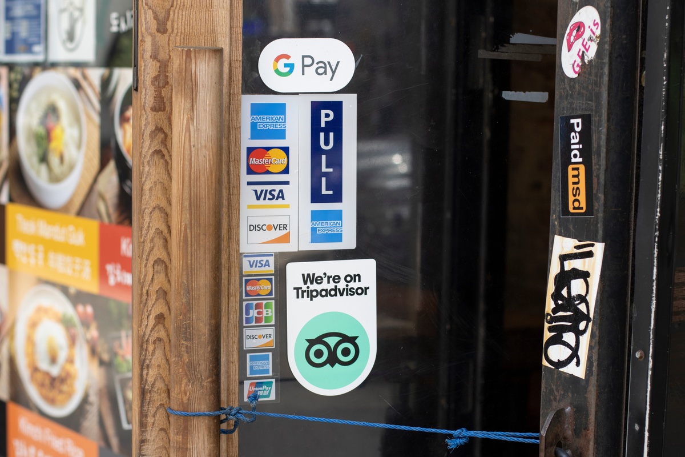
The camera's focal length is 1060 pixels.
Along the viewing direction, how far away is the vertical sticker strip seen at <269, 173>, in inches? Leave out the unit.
46.4
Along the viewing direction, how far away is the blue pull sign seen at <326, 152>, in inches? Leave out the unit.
47.0
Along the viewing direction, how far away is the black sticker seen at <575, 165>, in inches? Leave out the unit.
39.1
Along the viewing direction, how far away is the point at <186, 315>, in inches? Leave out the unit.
41.5
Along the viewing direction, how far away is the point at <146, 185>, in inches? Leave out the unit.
42.3
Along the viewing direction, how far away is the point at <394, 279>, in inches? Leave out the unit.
48.3
